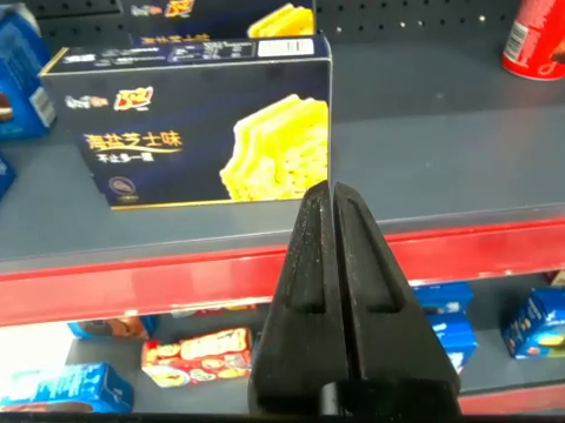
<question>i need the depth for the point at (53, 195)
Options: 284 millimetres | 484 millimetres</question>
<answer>284 millimetres</answer>
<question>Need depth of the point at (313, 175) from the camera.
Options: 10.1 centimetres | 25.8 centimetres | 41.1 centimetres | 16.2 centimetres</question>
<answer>25.8 centimetres</answer>
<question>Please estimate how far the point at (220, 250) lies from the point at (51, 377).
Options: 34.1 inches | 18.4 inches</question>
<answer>18.4 inches</answer>
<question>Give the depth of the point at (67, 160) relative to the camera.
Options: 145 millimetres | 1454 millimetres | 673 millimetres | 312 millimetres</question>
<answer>312 millimetres</answer>
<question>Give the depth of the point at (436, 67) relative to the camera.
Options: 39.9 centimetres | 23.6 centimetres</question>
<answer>39.9 centimetres</answer>
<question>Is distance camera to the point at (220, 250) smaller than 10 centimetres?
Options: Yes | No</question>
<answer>No</answer>
